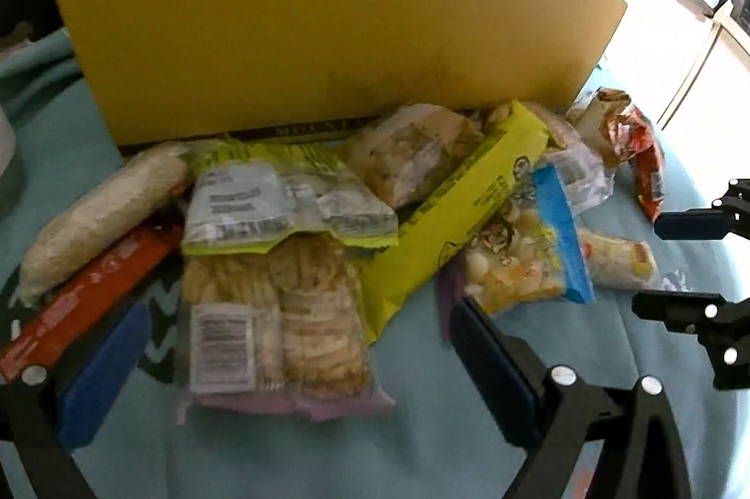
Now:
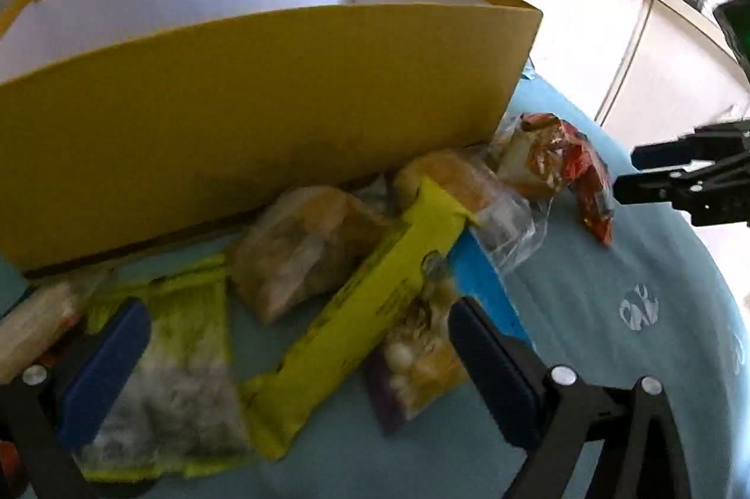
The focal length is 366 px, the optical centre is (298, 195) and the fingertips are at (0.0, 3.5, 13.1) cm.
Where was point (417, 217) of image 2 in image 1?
[511, 127]
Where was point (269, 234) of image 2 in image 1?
[391, 137]
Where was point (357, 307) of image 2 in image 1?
[458, 196]
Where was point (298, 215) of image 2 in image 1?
[418, 124]
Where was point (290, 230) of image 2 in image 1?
[412, 136]
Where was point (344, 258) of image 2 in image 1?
[454, 168]
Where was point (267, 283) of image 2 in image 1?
[391, 179]
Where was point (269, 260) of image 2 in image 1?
[392, 159]
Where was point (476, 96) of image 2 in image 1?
[562, 60]
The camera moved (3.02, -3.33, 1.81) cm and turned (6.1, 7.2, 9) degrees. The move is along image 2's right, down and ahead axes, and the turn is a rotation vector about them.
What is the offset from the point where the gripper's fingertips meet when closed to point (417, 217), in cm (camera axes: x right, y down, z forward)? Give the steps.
Same point in image 1: (511, 127)
Lens distortion: too large to triangulate
Depth by eye ≈ 13.9 cm
Right of the camera ≈ 4.7 cm
Down from the camera ≈ 0.9 cm
From the fingertips = (right, down, depth) - fingertips = (4.7, 0.9, 13.9) - (0.0, 3.5, 13.1) = (4.7, -2.6, 0.8) cm
Would the fingertips close on that exact spot? no
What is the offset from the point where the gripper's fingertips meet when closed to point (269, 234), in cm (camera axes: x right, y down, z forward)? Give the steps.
Same point in image 1: (391, 137)
Lens distortion: small
Without the rotation = (391, 137) rotated by (-6.1, -7.2, -9) degrees = (336, 167)
Parallax in x = 336 - 269 = 67 px
Pixels from centre = 336 - 298 = 38 px
Depth = (focal length × move right - pixels from centre × move ahead) / parallax = (366 × 3.02 - 38 × 1.81) / 67 = (1105.32 - 68.78) / 67 = 1036.54 / 67 = 15.5 cm
Right of the camera = (x - centre x) × depth / focal length = (269 - 298) × 15.5 / 366 = -1.2 cm
Down from the camera = (y - centre y) × depth / focal length = (234 - 195) × 15.5 / 366 = 1.7 cm
From the fingertips = (right, down, depth) - fingertips = (-1.2, 1.7, 15.5) - (0.0, 3.5, 13.1) = (-1.2, -1.8, 2.4) cm
Would the fingertips close on that exact spot? no
